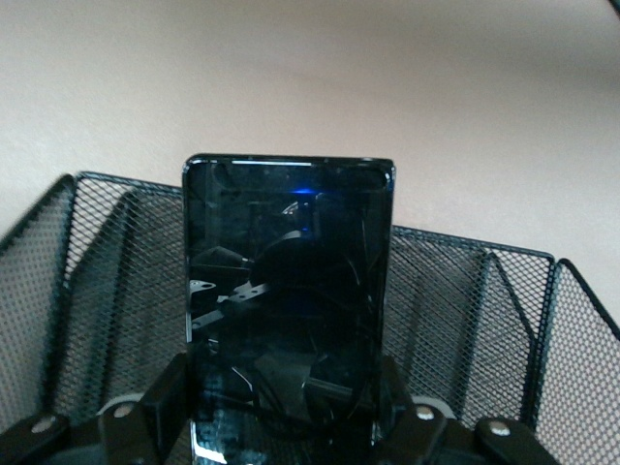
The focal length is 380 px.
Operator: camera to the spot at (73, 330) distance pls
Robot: 17.9 centimeters.
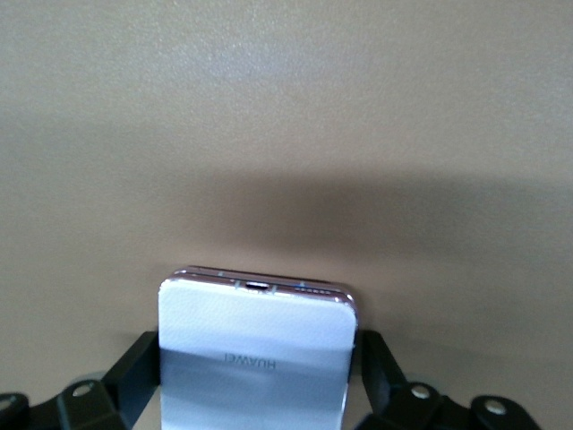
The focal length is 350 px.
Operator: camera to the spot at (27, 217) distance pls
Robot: 14.1 centimeters.
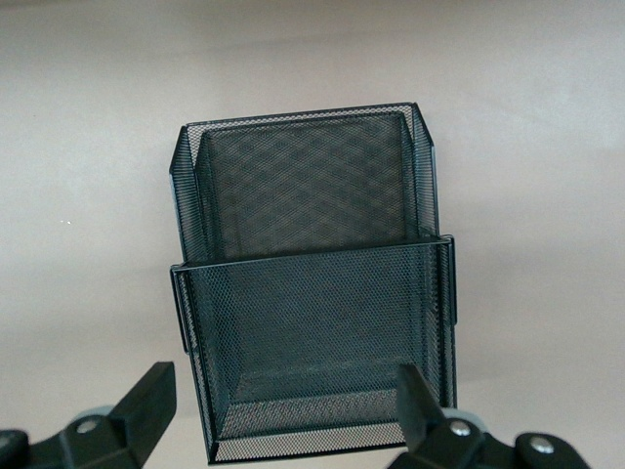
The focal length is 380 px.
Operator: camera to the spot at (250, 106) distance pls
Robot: 45.4 centimeters.
